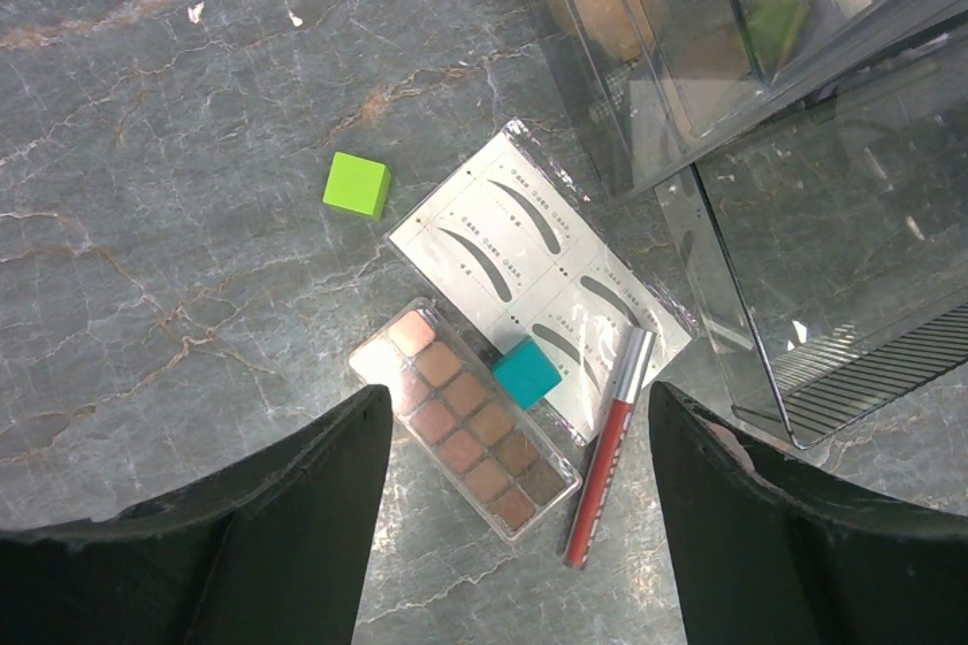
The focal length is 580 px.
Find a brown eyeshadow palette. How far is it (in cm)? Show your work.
Pixel: (486, 444)
Edges: (384, 327), (546, 514)
Span in the image = √((546 - 384)² + (514 - 327)²) = 247 px
Actual span ≈ 13.0 cm
Distance = focal length × actual span / span in the image = 580 × 13.0 / 247 = 30.5 cm
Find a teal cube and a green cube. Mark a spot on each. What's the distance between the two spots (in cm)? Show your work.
Teal cube: at (526, 372), depth ≈ 28.3 cm
Green cube: at (359, 175), depth ≈ 27.2 cm
Gap across the image ≈ 12.2 cm
Depth gap = 28.3 - 27.2 = 1.1 cm
Total distance = √(gap across the image² + depth gap²) = √(12.2² + 1.1²) = 12.2 cm
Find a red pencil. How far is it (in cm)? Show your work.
Pixel: (628, 372)
Edges: (576, 567), (640, 330)
Span in the image = √((640 - 576)² + (567 - 330)²) = 245 px
Actual span ≈ 13.0 cm
Distance = focal length × actual span / span in the image = 580 × 13.0 / 245 = 30.8 cm
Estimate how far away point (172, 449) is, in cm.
28.9
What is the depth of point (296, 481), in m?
0.087
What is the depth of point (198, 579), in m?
0.061
